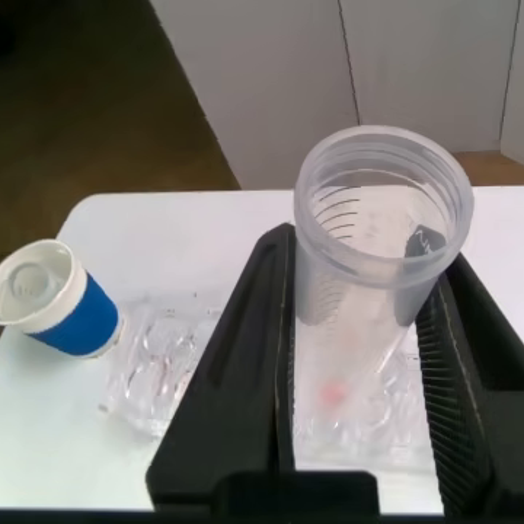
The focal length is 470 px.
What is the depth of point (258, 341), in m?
0.087
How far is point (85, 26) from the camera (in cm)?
258.1
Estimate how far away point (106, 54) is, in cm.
236.1
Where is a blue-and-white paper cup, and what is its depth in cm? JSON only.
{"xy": [44, 297], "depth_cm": 35.8}
